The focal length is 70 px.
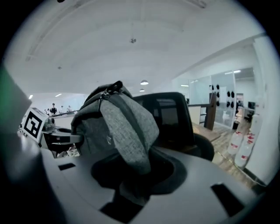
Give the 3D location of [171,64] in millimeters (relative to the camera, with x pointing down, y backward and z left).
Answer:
(-2270, -2545, -1441)

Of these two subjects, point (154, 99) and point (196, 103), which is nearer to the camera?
point (154, 99)

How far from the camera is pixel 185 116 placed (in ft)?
0.502

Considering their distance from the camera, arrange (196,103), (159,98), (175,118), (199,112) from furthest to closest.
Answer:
(196,103) > (199,112) > (159,98) > (175,118)

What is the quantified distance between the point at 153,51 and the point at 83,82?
16.796 feet

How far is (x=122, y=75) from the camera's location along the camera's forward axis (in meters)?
4.662

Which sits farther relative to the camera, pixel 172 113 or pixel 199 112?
pixel 199 112

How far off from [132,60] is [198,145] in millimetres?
4373

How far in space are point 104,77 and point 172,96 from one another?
5.815 meters

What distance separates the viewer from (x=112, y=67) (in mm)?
3513

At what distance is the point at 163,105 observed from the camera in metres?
0.220

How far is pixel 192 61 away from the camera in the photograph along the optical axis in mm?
1374

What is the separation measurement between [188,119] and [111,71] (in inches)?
201.25

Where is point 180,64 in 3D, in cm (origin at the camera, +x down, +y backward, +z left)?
(-182.6, -197.6, -152.0)

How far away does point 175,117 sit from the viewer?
18.3cm

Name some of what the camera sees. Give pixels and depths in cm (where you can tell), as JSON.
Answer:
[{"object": "chair", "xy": [175, 122], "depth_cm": 18.4}, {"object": "bag", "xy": [102, 122]}]

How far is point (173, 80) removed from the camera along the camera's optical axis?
3234 millimetres

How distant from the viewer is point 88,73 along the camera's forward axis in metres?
3.288
